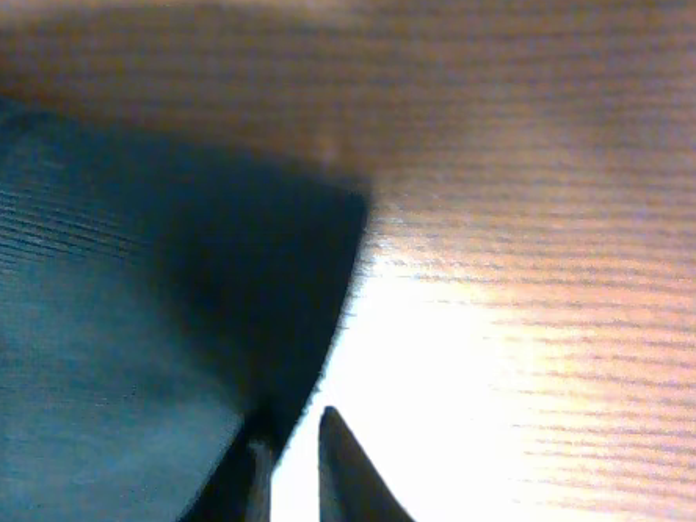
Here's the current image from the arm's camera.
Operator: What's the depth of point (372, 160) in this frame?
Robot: 13.6 cm
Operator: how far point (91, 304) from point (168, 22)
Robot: 7.9 cm
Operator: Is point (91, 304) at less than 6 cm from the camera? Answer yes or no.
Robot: no
